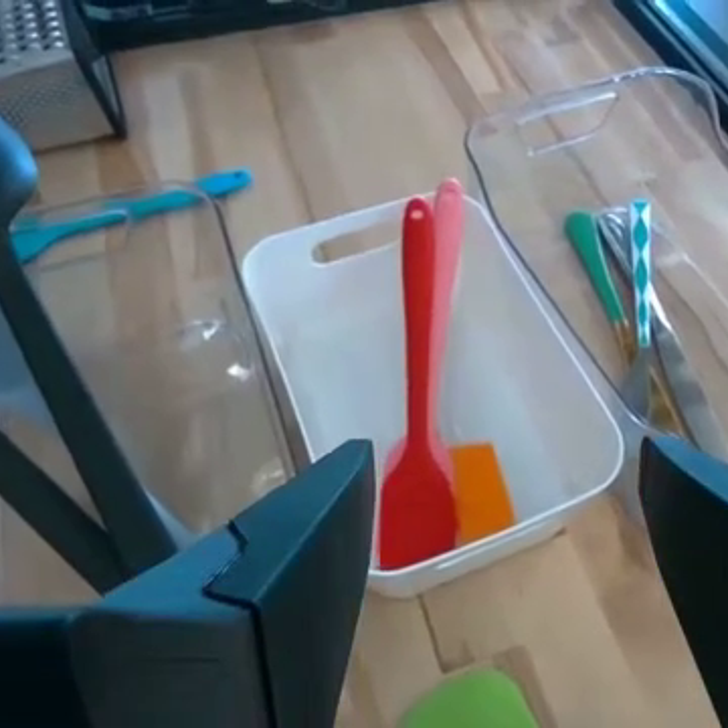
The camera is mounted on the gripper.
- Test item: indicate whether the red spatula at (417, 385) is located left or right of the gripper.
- Confirmed: left.
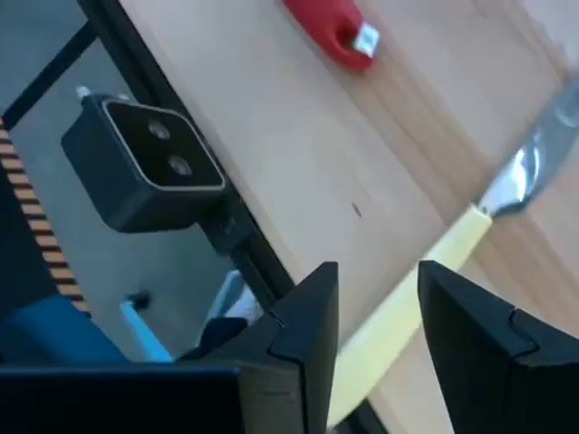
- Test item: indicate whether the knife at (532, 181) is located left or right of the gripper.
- Confirmed: right.
